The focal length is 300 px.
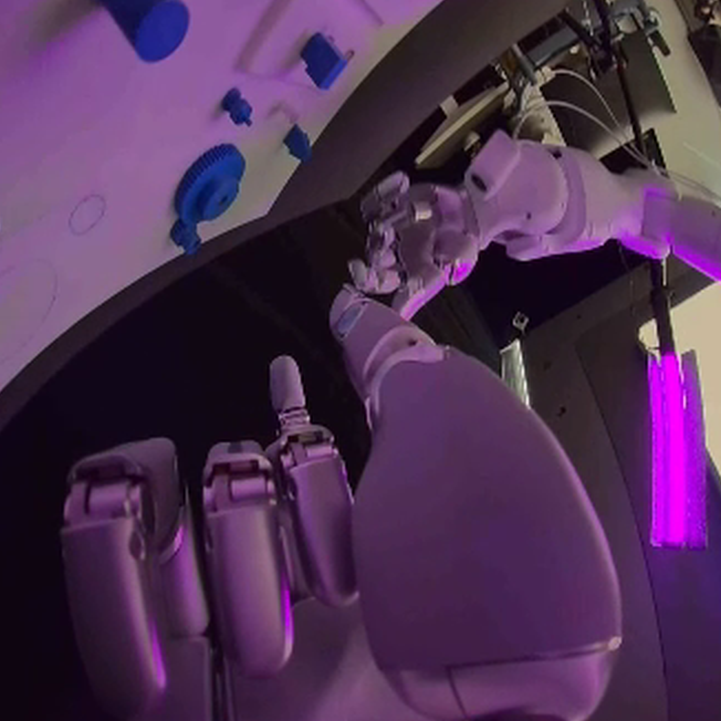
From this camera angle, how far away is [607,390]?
1.617 m

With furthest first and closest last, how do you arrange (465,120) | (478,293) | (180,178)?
(478,293), (465,120), (180,178)

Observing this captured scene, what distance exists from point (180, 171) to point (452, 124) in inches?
63.83

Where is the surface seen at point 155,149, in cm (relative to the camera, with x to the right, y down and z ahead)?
(-11.9, -10.3, 13.9)

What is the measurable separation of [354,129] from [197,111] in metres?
0.283

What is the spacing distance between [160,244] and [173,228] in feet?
0.054

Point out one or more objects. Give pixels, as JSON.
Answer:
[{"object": "board", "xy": [32, 324]}]

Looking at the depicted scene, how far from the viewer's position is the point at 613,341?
5.903 ft

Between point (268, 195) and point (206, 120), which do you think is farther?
point (268, 195)

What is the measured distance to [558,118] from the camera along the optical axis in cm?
100.1

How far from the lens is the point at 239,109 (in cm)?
16.1

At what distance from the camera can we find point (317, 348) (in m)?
0.980

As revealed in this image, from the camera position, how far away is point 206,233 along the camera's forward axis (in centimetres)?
28.5

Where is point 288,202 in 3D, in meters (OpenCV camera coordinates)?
(-0.109, -0.194, 0.430)

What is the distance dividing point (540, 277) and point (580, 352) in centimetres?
84.2

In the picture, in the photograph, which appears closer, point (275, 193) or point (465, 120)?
point (275, 193)

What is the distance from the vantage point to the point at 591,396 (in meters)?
1.703

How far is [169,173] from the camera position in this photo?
168 millimetres
